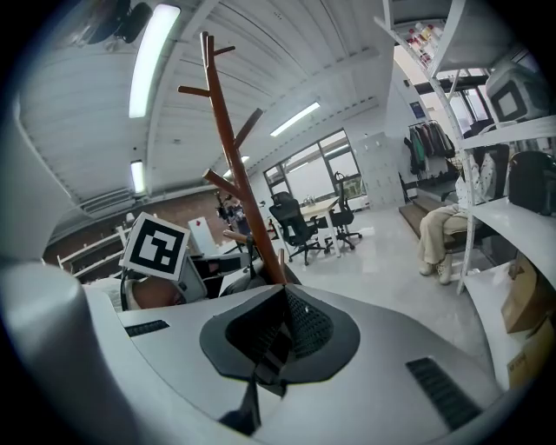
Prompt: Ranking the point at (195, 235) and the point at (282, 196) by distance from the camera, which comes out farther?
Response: the point at (195, 235)

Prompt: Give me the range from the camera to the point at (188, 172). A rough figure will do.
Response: approx. 11 feet

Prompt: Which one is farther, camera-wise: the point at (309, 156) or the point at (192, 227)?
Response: the point at (309, 156)

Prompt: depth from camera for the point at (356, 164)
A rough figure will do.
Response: approx. 11 feet

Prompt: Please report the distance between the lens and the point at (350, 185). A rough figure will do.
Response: approx. 12 feet

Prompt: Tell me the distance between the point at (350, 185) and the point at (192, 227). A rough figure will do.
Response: approx. 16 feet

